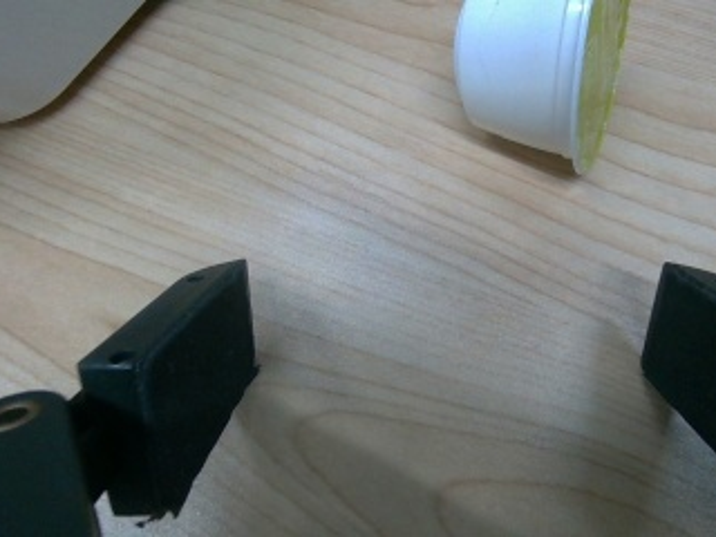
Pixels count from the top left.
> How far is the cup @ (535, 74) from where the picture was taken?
Around 94 millimetres
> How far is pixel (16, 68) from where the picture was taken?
Around 128 millimetres
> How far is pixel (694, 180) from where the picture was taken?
Around 115 millimetres
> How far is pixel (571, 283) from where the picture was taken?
Around 105 millimetres
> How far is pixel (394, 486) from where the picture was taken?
Around 89 millimetres
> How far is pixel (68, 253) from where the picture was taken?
Around 119 millimetres
